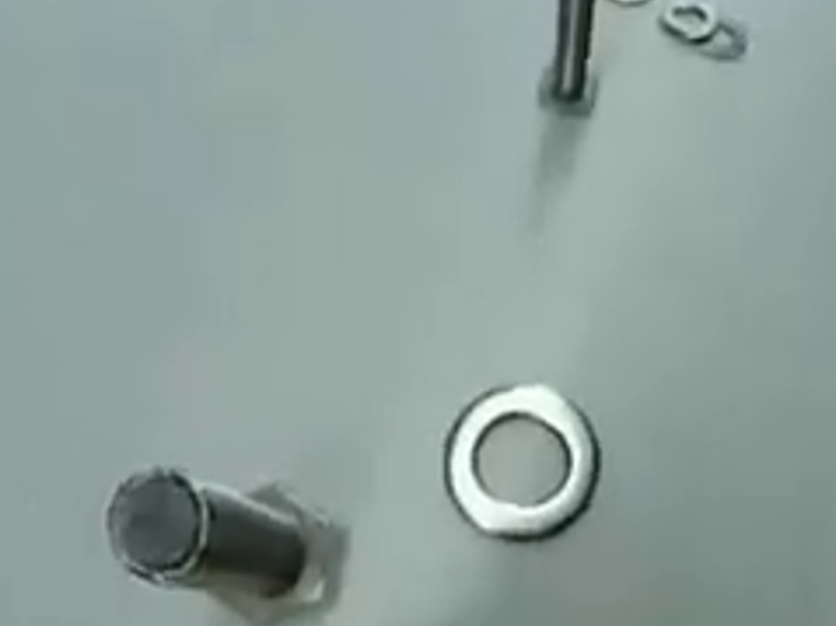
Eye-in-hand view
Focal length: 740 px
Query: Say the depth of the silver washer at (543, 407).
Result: About 0.178m.
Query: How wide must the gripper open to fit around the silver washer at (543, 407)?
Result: Best guess: 0.036m.
